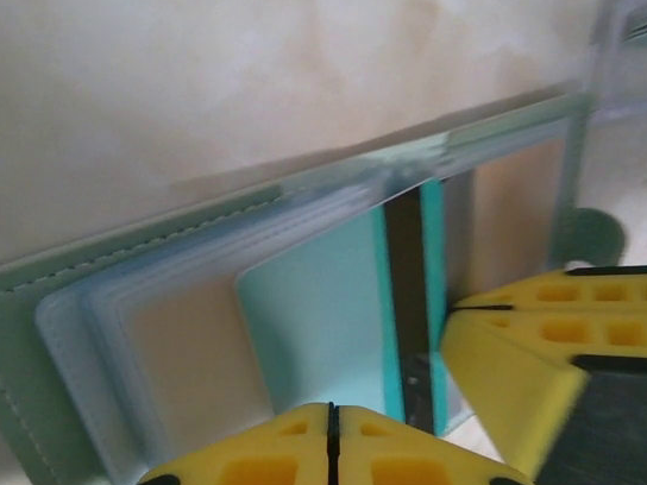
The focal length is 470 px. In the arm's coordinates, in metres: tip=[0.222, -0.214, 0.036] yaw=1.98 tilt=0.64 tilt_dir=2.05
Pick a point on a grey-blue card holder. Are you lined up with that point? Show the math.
Grey-blue card holder: at (6, 325)
Spot straight below the gripper: (286, 379)
Error right in the picture ≈ -0.047 m
Error up in the picture ≈ 0.029 m
Picture right, in the arm's axes = (cos(yaw), sin(yaw)) = (cos(1.98), sin(1.98)) = (-0.398, 0.917)
Picture up, in the arm's axes = (-sin(yaw), cos(yaw)) = (-0.917, -0.398)
Move = error right × picture right + error up × picture up = -0.047 × (-0.398, 0.917) + 0.029 × (-0.917, -0.398) = (-0.008, -0.055) m
Target = tip + move = (0.222, -0.214) + (-0.008, -0.055) = (0.214, -0.269) m
Distance to move = √((-0.008)² + (-0.055)²) = 0.056 m
Lined up (within 0.02 m)? 0.056 ≥ 0.02, so no
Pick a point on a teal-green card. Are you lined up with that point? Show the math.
Teal-green card: at (315, 325)
Spot straight below the gripper: (286, 379)
Error right in the picture ≈ 0.008 m
Error up in the picture ≈ 0.012 m
Picture right, in the arm's axes = (cos(yaw), sin(yaw)) = (cos(1.98), sin(1.98)) = (-0.398, 0.917)
Picture up, in the arm's axes = (-sin(yaw), cos(yaw)) = (-0.917, -0.398)
Move = error right × picture right + error up × picture up = 0.008 × (-0.398, 0.917) + 0.012 × (-0.917, -0.398) = (-0.014, 0.003) m
Target = tip + move = (0.222, -0.214) + (-0.014, 0.003) = (0.208, -0.211) m
Distance to move = √((-0.014)² + 0.003²) = 0.014 m
Lined up (within 0.02 m)? 0.014 < 0.02, so yes
